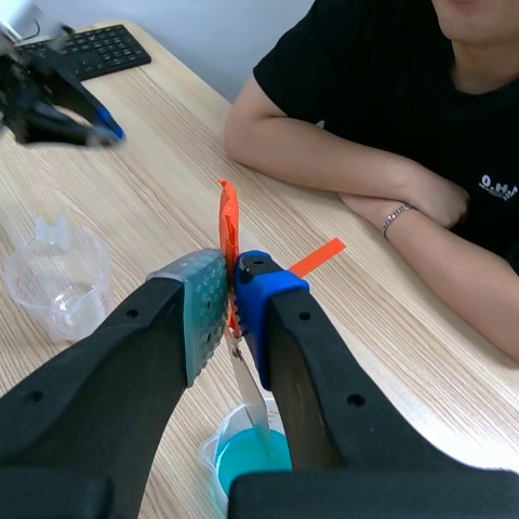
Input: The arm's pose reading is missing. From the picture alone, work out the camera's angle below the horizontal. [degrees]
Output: 54
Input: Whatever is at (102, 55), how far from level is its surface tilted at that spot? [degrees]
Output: 1
